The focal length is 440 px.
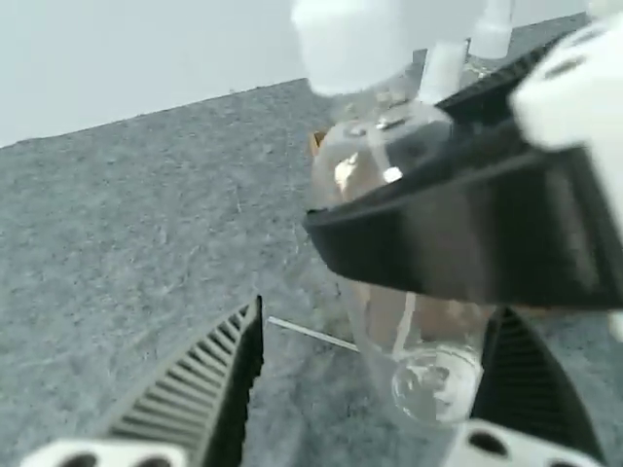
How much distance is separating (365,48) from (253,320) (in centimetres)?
7.2

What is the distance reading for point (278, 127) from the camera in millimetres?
357

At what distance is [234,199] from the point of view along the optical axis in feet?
1.01

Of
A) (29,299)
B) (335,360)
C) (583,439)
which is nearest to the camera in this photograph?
(583,439)

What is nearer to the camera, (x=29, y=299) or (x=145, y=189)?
(x=29, y=299)

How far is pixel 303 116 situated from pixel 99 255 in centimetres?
18.9

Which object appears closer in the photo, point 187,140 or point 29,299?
point 29,299

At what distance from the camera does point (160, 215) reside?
0.30m

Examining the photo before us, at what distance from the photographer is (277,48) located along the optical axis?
0.40m

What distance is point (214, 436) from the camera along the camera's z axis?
3.14 inches

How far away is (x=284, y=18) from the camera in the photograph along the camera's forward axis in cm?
38.5

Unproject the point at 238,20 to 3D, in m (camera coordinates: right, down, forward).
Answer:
(-0.061, -0.184, 0.373)

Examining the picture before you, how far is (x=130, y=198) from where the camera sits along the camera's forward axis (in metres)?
0.32

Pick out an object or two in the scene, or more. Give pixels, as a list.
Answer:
- clear bottle (420,341)

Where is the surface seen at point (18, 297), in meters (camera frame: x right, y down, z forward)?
(-0.179, 0.036, 0.269)

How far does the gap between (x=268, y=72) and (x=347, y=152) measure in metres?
0.34

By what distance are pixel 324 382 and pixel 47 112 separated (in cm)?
32.8

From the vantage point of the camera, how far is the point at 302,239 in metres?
0.28
